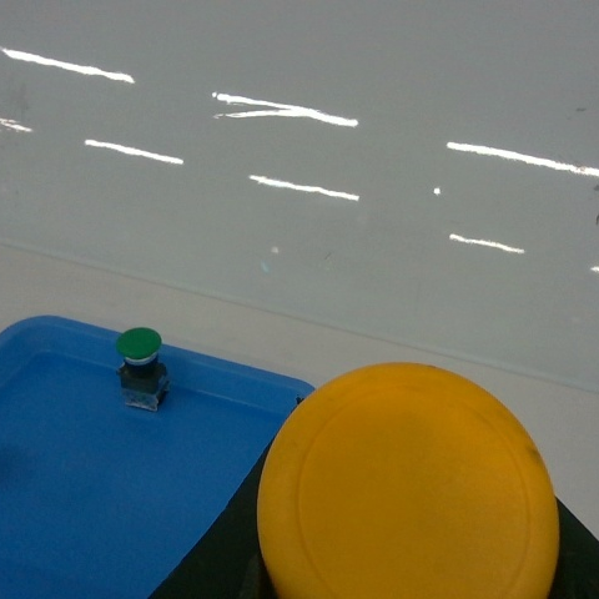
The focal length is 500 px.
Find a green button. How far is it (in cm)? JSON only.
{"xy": [140, 346], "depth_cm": 43.2}
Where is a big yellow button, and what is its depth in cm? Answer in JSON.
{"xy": [407, 488], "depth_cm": 6.9}
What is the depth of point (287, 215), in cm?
60.3
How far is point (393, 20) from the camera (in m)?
0.529
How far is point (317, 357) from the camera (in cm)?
56.4
